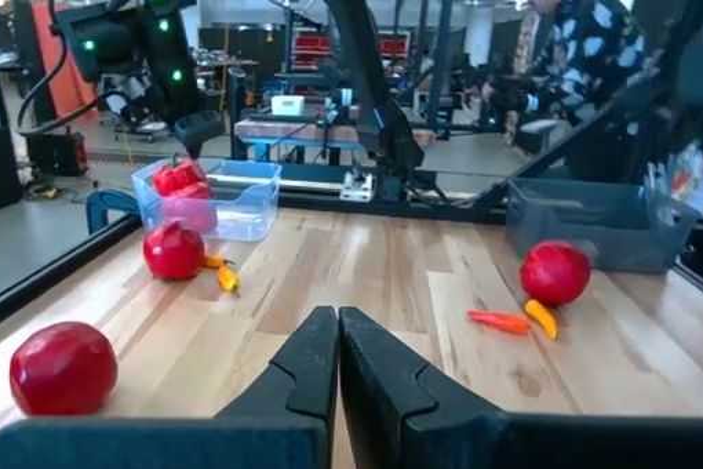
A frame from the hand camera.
Q: In the gripper frame, what is the left/right and up/down move toward the red tomato at (62,367)?
(A) 0.164 metres left, then 0.113 metres down
(B) 0.164 metres left, then 0.113 metres up
(C) 0.164 metres right, then 0.113 metres down
(D) 0.164 metres right, then 0.113 metres up
A: (A)
Q: Is the small red pepper at (509,323) leftwards compared to the claw?
(A) No
(B) Yes
A: (A)
Q: How far is the small red pepper at (509,323) beyond where the jaws currently end, along the gripper axis?
(A) 0.281 metres
(B) 0.155 metres
A: (A)
Q: Report the distance the red tomato at (62,367) lies ahead of the fingertips along the gripper's heading.
(A) 0.238 metres
(B) 0.148 metres
A: (B)
